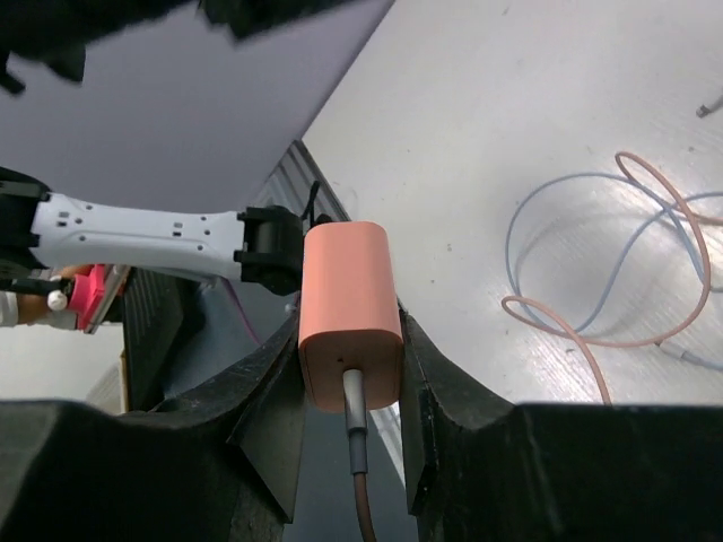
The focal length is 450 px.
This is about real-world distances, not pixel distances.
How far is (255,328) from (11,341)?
7.190ft

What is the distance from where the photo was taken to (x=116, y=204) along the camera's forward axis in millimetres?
706

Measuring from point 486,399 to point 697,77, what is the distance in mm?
394

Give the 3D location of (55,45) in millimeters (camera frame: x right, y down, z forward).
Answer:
(-154, -109, 215)

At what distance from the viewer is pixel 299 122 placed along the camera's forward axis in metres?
0.747

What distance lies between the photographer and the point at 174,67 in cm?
61.2

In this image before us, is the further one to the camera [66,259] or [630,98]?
[66,259]

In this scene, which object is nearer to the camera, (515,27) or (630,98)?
(630,98)

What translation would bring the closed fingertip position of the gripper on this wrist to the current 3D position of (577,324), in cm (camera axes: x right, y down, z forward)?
(17.5, 2.7, 21.3)

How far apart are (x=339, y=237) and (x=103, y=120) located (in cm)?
63.3

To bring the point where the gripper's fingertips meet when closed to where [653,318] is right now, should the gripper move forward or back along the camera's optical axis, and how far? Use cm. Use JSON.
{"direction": "forward", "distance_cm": 17.6}

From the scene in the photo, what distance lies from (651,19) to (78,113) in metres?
0.679

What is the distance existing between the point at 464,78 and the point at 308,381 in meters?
0.513

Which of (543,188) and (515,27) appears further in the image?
(515,27)

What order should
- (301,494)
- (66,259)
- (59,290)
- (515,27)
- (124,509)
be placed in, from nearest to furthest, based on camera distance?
(124,509), (301,494), (66,259), (515,27), (59,290)

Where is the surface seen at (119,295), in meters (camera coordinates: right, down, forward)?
(-0.727, 0.077, 1.275)

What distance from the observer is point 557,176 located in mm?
408

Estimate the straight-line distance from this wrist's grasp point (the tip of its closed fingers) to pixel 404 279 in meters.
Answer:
0.364

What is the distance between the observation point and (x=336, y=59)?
701 mm

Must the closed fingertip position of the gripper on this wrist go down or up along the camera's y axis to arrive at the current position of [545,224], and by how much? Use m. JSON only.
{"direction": "up", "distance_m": 0.059}

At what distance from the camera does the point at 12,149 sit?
1.949 feet

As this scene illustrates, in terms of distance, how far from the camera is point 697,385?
29.7 centimetres

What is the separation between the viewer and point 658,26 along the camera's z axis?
376mm

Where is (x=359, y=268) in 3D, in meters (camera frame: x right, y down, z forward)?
(-0.003, 0.000, 0.132)

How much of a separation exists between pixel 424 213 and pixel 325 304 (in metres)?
0.404

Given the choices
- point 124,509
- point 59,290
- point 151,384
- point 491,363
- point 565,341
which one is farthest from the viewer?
point 59,290

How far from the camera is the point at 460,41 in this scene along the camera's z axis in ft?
1.781
